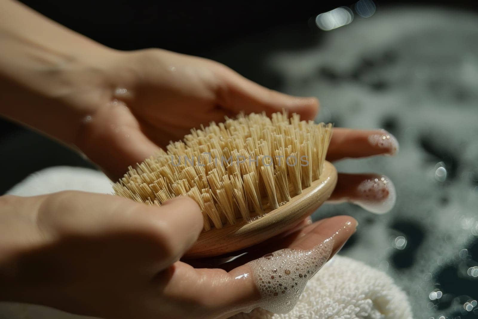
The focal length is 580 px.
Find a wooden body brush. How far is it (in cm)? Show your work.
Position in the image: (241, 179)
Edges: (117, 194), (331, 165)
Span in the image = √((331 − 117)² + (194 − 165)²) = 216 px
True span ≈ 11.5 cm
Distance from the camera = focal length × true span ÷ span in the image = 580 × 11.5 ÷ 216 = 30.9 cm
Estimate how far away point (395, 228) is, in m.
0.435
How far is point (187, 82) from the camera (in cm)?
39.2
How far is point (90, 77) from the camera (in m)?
0.412
